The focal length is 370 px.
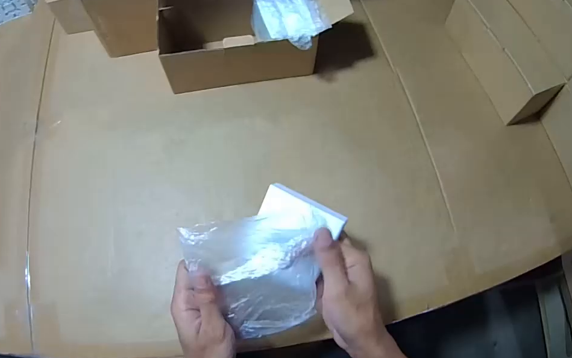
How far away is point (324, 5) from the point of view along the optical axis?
0.464m

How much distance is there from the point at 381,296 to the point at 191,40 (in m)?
0.473

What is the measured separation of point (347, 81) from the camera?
1.821 ft

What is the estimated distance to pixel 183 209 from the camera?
0.470 m

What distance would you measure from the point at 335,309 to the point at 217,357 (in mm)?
118

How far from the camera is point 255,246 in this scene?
1.122 ft

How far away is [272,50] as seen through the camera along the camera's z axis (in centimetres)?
47.4

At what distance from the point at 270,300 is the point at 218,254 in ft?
0.225

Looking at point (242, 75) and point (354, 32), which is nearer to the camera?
point (242, 75)

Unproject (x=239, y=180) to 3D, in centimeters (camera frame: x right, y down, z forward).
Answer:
(-6.1, 0.1, 48.8)

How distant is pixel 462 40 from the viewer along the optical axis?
58.6 cm

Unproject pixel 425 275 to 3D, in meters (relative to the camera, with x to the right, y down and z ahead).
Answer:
(0.184, 0.127, 0.453)

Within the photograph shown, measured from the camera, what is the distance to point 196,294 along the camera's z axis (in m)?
0.316

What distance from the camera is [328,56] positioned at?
573 mm

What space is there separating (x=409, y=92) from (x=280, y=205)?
1.032 feet

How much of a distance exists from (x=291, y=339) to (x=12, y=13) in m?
0.819

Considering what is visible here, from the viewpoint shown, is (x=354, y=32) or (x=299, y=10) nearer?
(x=299, y=10)

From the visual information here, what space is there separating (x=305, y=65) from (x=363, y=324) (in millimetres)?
357

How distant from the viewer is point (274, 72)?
0.506 m

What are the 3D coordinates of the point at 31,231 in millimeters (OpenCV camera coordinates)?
(-372, 87, 455)
